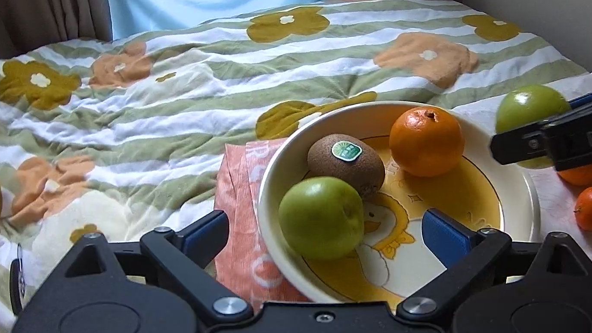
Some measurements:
Prompt: If the camera pans left, does the plate near (483,191) leave the frame earlier or later than whatever is at the centre right now?
Response: earlier

Prompt: Does nudging the green apple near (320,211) toward the left edge of the picture mean closing in on the orange near (426,139) sideways?
Response: no

Prompt: Which side edge, left or right, would the plate near (483,191) leave the frame through if it took the shortest horizontal path out?
Response: right

Prompt: To slide the green apple until it touches the orange near (426,139), which way, left or right, must the green apple be pushed as seen in the image?
Response: right

